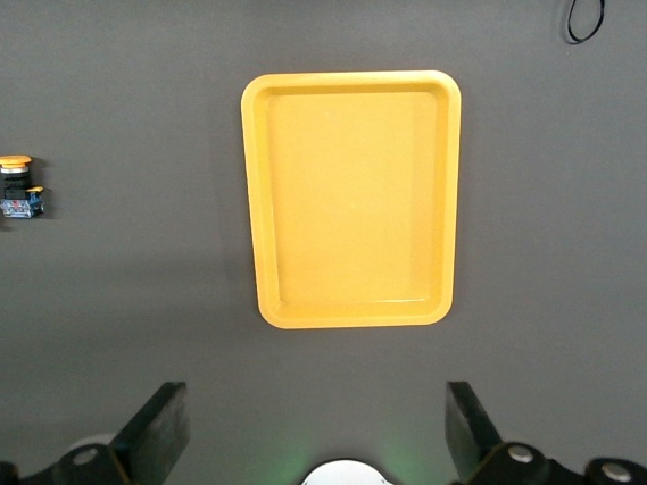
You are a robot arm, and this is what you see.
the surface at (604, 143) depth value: 559 mm
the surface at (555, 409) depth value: 674 mm
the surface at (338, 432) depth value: 696 mm
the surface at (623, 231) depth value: 591 mm
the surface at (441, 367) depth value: 658 mm
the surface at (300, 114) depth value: 558 mm
